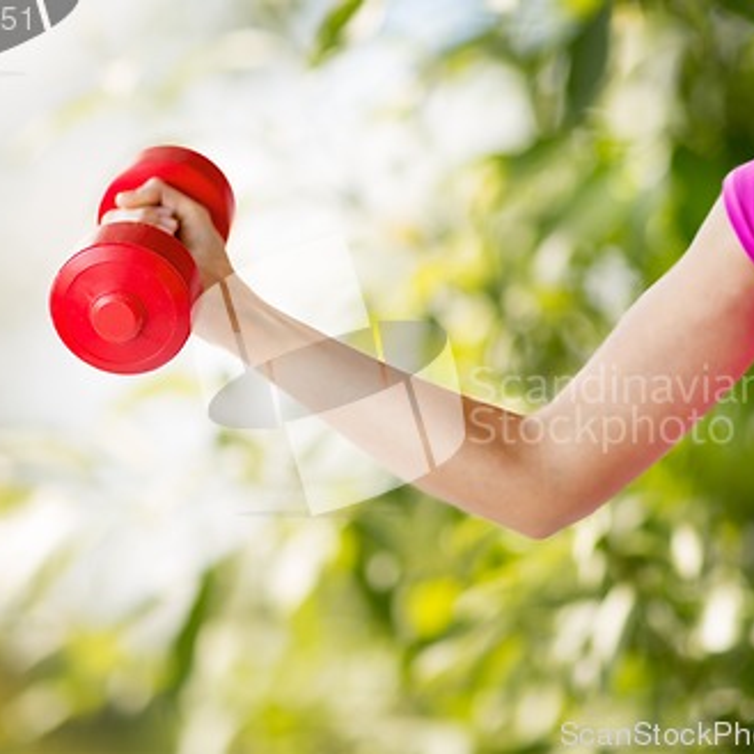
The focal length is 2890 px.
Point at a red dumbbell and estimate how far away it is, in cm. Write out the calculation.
Position in the image: (138, 271)
Edge pixels: (92, 365), (195, 152)
Size in pixels = sqrt((195 - 92)**2 + (365 - 152)**2) = 237 px
Actual size ~ 13.5 cm
Depth = focal length * actual size / size in pixels = 2890 * 13.5 / 237 = 164.6 cm
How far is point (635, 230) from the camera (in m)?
2.33
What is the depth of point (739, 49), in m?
2.44
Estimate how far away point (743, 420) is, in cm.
242.2
